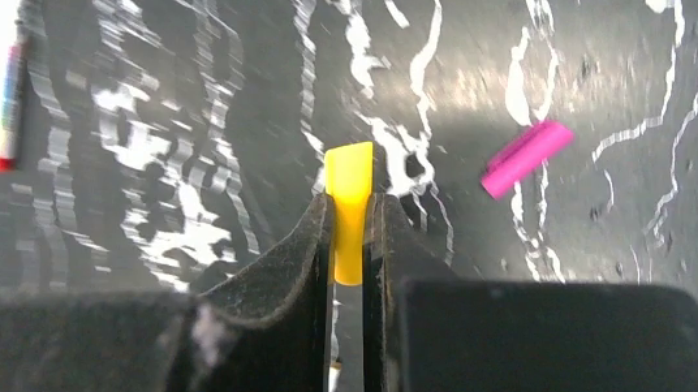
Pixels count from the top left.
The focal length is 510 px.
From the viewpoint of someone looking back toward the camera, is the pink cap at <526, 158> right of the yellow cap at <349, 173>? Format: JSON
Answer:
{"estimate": "no"}
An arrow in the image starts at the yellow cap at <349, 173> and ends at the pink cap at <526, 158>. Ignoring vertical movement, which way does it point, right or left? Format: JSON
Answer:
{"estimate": "right"}
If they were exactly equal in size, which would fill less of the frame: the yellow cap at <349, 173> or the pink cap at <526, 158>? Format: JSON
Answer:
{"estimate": "the pink cap"}
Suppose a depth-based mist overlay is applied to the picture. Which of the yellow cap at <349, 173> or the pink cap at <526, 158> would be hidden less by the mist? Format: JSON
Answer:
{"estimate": "the yellow cap"}
